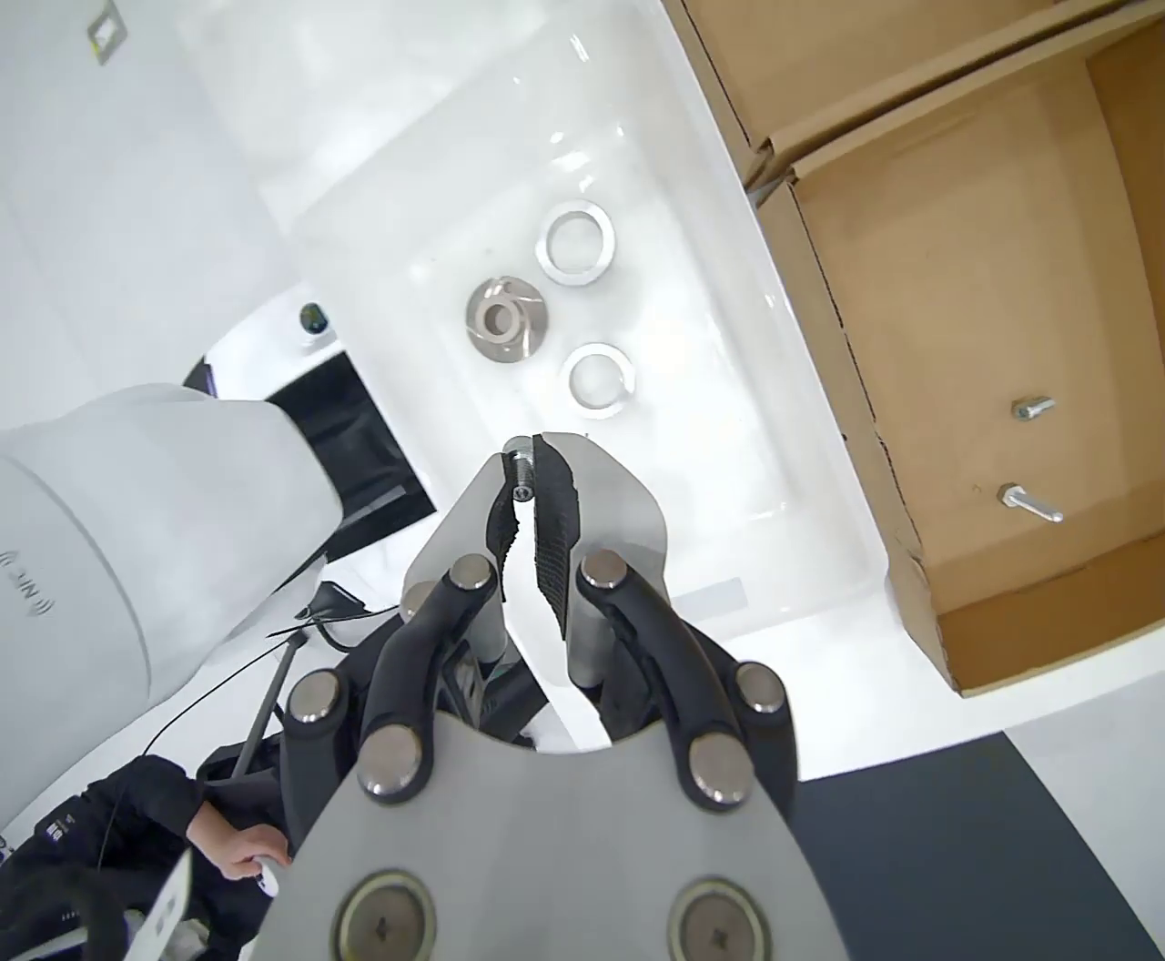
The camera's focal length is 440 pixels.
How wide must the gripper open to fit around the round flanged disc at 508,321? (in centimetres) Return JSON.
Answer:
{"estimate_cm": 5.3}
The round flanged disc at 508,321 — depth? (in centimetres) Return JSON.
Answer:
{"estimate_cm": 28.1}
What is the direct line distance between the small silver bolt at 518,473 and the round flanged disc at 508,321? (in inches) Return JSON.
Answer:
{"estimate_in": 7.2}
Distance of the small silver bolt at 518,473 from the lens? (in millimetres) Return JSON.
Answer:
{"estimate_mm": 127}
